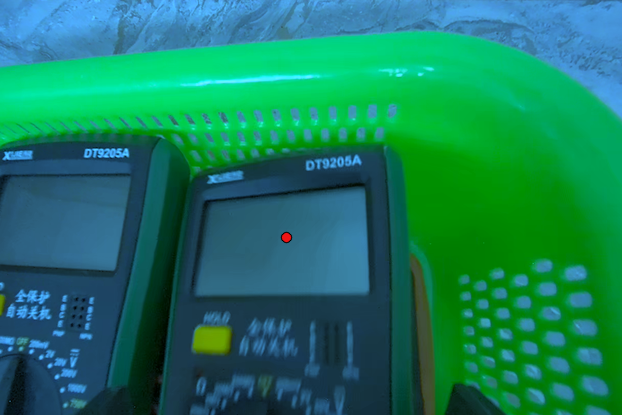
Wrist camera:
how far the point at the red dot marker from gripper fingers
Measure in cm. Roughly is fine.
5
